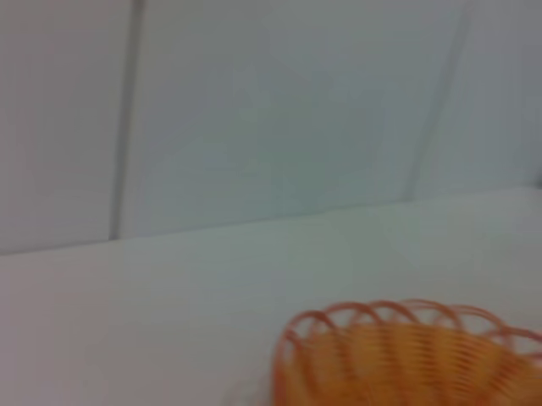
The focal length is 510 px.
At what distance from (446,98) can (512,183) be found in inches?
10.79

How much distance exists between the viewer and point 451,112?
2.087 ft

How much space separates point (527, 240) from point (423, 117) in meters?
0.186

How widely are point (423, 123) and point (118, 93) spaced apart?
374mm

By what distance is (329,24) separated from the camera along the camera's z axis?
1.526 feet

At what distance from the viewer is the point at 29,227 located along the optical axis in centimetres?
38.3

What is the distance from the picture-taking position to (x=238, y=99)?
0.441 m

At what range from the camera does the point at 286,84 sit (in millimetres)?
466

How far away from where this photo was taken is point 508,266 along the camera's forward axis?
51.8 centimetres

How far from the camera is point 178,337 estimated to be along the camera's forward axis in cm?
32.8

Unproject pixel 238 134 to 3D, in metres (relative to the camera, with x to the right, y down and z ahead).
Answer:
(-0.024, -0.064, 0.457)

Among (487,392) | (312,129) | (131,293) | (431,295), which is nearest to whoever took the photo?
(487,392)

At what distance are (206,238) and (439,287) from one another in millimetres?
210

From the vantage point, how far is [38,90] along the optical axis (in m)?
0.346

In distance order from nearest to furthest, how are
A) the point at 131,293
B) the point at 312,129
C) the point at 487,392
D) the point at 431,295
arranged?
the point at 487,392, the point at 131,293, the point at 431,295, the point at 312,129

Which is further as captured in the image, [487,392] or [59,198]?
[59,198]

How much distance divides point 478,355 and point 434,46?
15.03 inches

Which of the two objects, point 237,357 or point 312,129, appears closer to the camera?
point 237,357

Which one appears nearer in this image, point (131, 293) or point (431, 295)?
point (131, 293)

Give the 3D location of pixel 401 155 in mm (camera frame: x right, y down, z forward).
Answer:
(162, -60, 613)

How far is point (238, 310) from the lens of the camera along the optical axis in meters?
0.367

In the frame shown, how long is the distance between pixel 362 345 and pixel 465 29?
17.32 inches

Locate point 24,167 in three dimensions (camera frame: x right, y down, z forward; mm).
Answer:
(-167, -27, 362)
